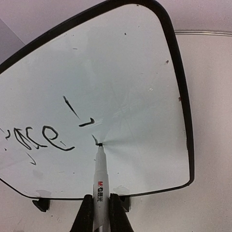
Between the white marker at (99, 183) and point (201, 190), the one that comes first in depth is the white marker at (99, 183).
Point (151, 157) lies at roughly 149 mm from the camera.
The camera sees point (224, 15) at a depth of 303 mm.
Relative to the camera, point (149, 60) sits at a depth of 91 mm.
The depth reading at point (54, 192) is 225 mm.
